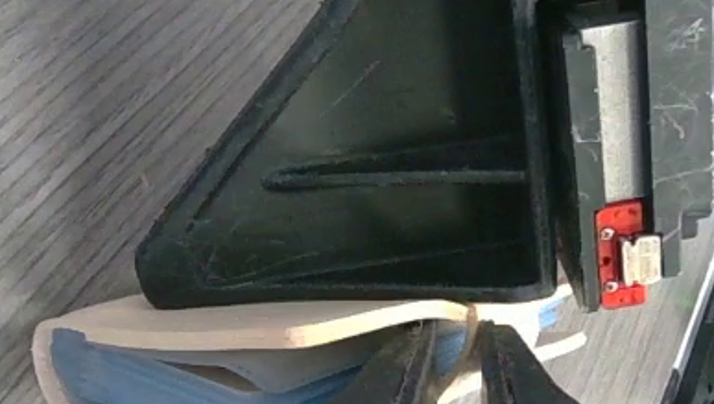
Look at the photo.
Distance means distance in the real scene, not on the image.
How long would a straight line from the spot at pixel (x=663, y=349) to the spot at pixel (x=211, y=318) be? Roughly is fine.
12 inches.

which one is more distant the spot at pixel (x=196, y=203) or the spot at pixel (x=663, y=349)
The spot at pixel (x=663, y=349).

Depth check: which is nearer the camera, the spot at pixel (x=211, y=318) or the spot at pixel (x=595, y=115)?
The spot at pixel (x=595, y=115).

Please estimate how far the spot at pixel (x=670, y=325) lies from the spot at pixel (x=196, y=203). Roughly is fine.
13 inches.

I'm trying to figure out if the spot at pixel (x=410, y=312) or the spot at pixel (x=670, y=325) is closer to the camera. Which?
The spot at pixel (x=410, y=312).

What's the distance from my viewpoint to the spot at pixel (x=320, y=264)? Roughly is fine.
6 inches.

Please estimate how far the spot at pixel (x=595, y=115) lies from the spot at pixel (x=410, y=312). Roughly is fine.
2 inches.

